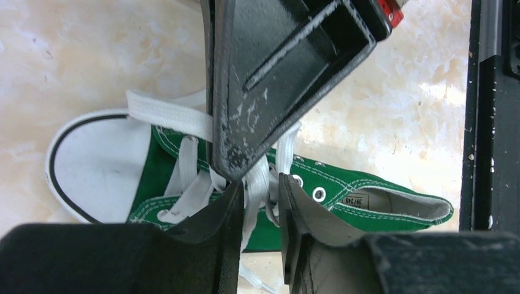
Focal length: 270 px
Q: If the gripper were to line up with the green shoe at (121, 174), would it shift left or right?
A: left
